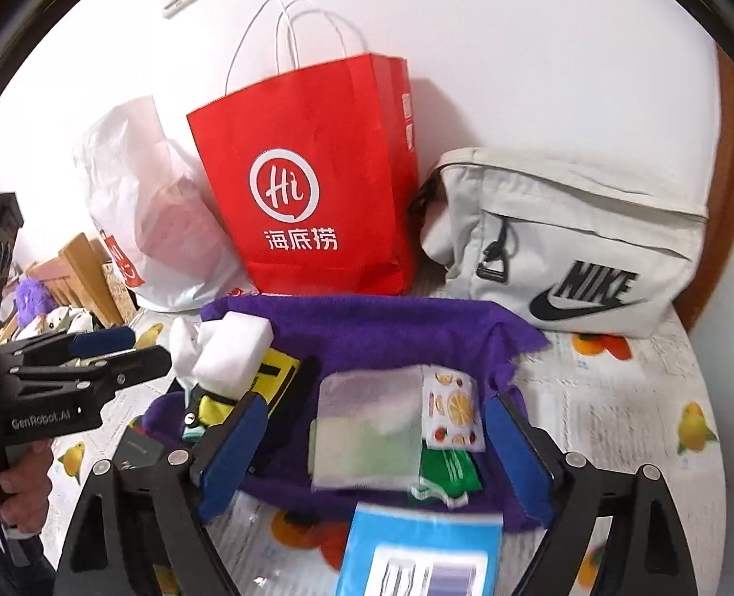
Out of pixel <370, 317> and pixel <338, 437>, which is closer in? pixel <338, 437>
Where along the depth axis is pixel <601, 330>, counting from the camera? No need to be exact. 10 in
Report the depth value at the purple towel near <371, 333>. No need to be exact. 13 in
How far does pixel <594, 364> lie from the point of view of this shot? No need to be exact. 10 in
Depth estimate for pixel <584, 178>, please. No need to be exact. 8 in
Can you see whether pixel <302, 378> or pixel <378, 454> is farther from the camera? pixel <302, 378>
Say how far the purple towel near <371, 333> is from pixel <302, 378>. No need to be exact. 3 in
